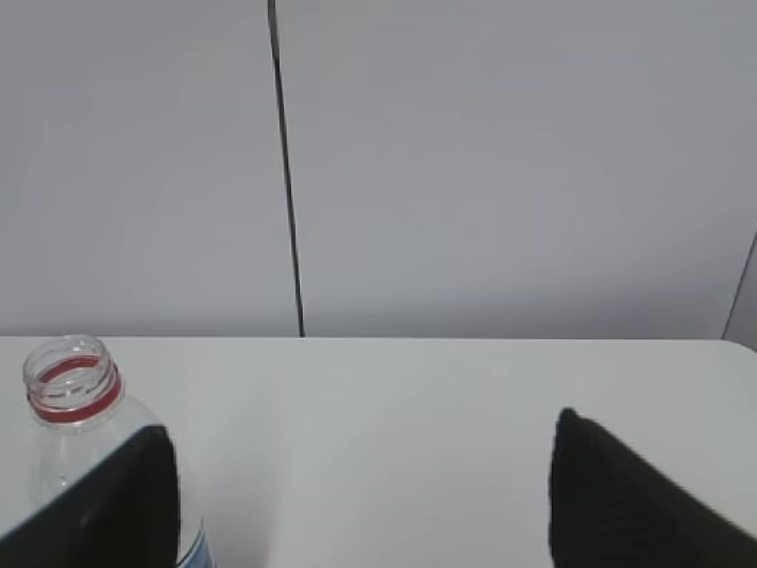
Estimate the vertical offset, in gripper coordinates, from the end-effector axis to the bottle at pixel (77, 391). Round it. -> 6 cm down
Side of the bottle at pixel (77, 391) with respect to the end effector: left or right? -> left
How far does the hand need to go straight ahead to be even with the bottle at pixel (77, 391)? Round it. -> 12 cm
